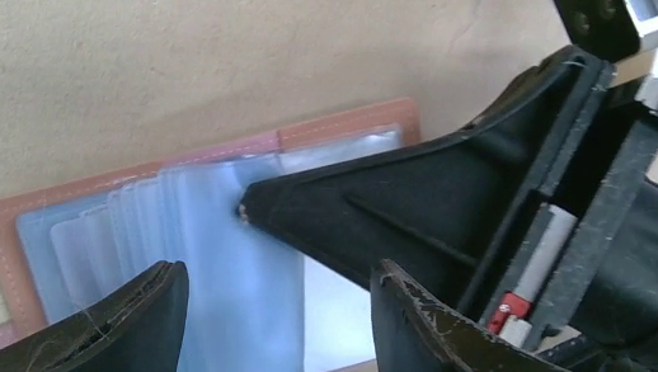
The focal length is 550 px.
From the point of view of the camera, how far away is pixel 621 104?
163 millimetres

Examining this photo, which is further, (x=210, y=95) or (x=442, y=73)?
(x=442, y=73)

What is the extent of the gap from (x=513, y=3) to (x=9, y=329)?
0.981 feet

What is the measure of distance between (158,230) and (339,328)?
0.113m

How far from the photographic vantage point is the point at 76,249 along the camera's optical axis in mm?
179

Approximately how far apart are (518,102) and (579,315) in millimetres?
72

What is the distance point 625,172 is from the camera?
0.161 metres

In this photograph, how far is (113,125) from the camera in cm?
18.7

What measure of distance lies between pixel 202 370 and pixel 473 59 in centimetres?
21.8

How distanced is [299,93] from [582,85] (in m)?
0.111

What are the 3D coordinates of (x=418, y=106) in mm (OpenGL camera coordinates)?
(46, 41, -282)

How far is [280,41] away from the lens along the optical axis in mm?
224

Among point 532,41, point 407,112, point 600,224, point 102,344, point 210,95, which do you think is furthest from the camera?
point 532,41

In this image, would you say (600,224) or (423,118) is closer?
(600,224)

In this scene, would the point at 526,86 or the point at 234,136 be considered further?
the point at 234,136

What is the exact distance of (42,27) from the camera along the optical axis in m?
0.168

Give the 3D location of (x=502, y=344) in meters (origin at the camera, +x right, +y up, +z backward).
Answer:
(0.028, -0.026, -0.090)

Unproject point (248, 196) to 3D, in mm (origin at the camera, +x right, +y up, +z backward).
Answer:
(-27, -3, -183)

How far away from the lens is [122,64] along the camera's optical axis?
0.607ft

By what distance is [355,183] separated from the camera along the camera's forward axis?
7.19 inches

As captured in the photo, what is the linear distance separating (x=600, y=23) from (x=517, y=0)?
12.3 centimetres

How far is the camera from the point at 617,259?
17.0cm

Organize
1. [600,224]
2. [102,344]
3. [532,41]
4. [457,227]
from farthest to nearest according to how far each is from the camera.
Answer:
[532,41] → [457,227] → [600,224] → [102,344]
